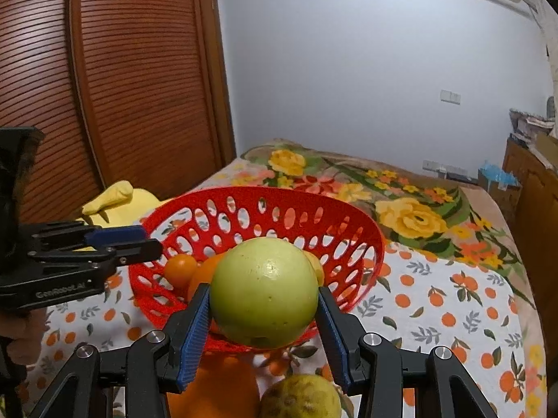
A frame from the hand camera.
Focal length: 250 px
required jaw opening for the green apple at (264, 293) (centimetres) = 5
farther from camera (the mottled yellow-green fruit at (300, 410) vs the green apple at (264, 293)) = mottled yellow-green fruit
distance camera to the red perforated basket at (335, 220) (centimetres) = 28
